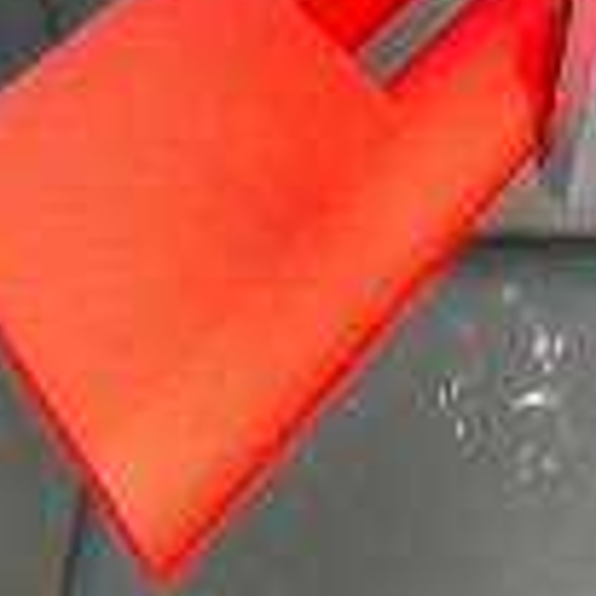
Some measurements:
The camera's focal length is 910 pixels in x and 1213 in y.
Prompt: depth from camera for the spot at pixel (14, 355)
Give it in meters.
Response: ~0.119 m

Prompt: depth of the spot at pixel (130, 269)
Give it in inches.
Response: ~4.7 in

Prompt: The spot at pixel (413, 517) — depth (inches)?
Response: ~10.3 in

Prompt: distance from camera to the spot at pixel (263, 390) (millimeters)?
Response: ~119 mm

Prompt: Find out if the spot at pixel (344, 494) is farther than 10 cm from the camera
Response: yes

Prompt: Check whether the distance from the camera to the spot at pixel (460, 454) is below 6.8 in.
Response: no

